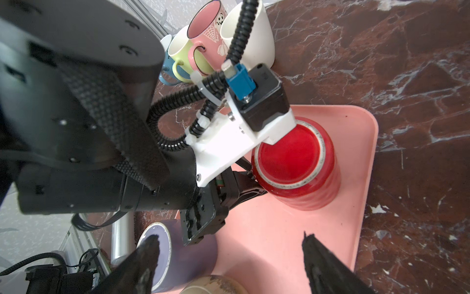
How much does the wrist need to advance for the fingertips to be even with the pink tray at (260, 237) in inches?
3.7 inches
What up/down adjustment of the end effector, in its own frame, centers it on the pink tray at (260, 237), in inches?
down 4.8 inches
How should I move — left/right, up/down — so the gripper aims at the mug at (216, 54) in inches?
left 0.8 inches / up 3.8 inches
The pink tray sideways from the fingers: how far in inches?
right 1.8 inches
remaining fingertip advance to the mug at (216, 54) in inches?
12.8 inches
